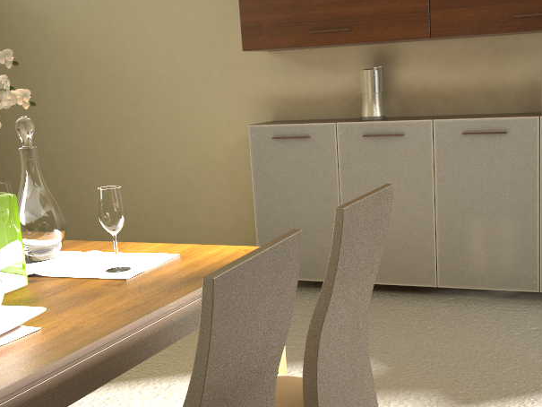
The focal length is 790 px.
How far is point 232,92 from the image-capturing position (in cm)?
530

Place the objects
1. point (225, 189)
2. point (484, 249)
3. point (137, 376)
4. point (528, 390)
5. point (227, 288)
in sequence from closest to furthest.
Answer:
1. point (227, 288)
2. point (528, 390)
3. point (137, 376)
4. point (484, 249)
5. point (225, 189)

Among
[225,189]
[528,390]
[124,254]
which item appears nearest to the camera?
[124,254]

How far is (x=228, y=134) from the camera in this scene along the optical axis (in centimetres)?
537

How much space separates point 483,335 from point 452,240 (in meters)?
0.78

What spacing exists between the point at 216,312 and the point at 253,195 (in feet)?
12.5

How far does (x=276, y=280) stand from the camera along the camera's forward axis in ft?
4.52

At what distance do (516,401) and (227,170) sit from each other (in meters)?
2.88

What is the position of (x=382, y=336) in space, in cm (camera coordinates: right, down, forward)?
(56, 66, 391)

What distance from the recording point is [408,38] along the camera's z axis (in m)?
4.38

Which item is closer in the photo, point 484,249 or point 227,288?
point 227,288

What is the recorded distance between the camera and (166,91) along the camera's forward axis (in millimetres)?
5525

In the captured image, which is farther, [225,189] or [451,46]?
[225,189]

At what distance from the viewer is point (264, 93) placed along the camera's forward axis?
17.1ft

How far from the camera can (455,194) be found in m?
4.41

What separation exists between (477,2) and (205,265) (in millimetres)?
2643

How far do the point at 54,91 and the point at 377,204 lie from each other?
452 cm

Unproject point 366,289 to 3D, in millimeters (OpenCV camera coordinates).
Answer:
(243, 216, 1992)

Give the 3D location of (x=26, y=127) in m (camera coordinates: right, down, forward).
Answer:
(-0.71, -0.22, 2.38)

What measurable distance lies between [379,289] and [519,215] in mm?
980

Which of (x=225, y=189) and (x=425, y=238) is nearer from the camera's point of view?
(x=425, y=238)

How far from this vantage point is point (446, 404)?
305cm

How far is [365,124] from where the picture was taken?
4574 millimetres
